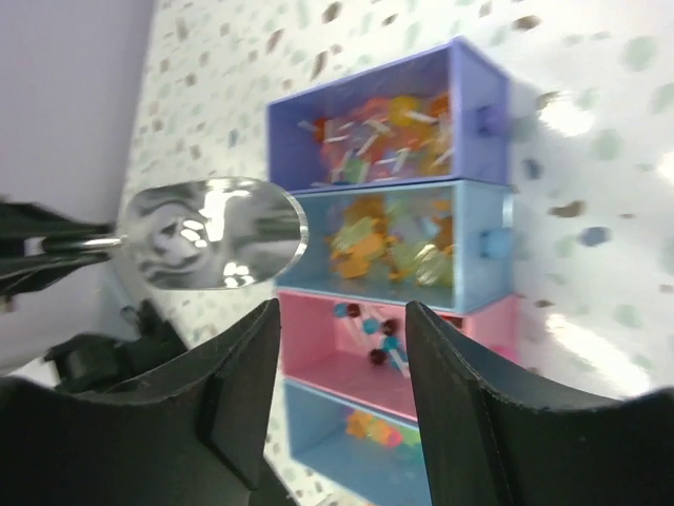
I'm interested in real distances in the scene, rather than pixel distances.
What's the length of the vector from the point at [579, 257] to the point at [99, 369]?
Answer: 53.7cm.
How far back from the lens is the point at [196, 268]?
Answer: 22.5cm.
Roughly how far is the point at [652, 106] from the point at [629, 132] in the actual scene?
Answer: 1.6cm.
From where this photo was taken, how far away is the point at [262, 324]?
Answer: 11.7cm.
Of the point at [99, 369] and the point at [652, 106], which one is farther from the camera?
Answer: The point at [99, 369].
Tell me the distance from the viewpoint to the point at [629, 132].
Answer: 23.3cm.
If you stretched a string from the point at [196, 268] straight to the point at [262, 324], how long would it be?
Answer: 12.3cm.
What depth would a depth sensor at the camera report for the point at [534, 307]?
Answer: 27.6cm.
